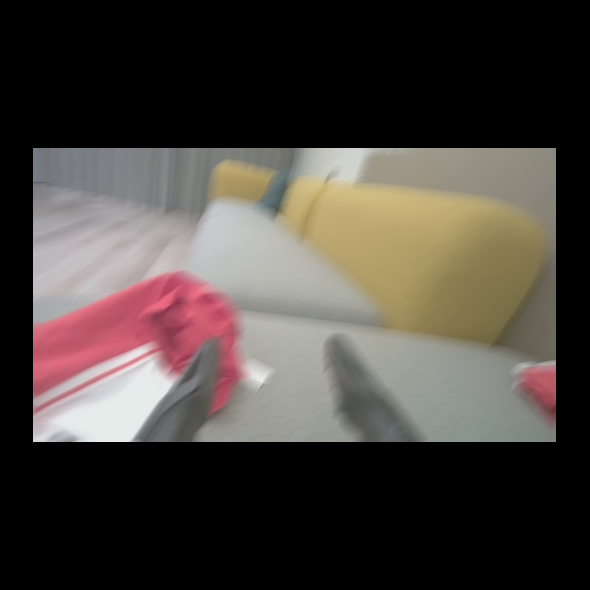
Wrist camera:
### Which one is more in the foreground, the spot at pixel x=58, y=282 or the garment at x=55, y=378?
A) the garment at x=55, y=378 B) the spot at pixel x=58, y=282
A) the garment at x=55, y=378

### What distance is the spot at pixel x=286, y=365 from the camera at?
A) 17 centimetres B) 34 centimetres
B) 34 centimetres

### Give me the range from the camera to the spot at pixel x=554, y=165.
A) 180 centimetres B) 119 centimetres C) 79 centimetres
C) 79 centimetres

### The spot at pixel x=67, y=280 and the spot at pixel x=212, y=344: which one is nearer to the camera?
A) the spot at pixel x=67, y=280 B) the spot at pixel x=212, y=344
B) the spot at pixel x=212, y=344

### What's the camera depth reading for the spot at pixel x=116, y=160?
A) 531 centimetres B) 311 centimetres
B) 311 centimetres

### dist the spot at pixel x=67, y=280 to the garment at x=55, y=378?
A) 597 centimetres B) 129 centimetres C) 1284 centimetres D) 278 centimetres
B) 129 centimetres

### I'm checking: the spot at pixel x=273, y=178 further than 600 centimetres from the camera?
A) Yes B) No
B) No

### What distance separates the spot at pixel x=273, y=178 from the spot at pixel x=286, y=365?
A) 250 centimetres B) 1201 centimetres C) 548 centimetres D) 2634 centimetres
A) 250 centimetres

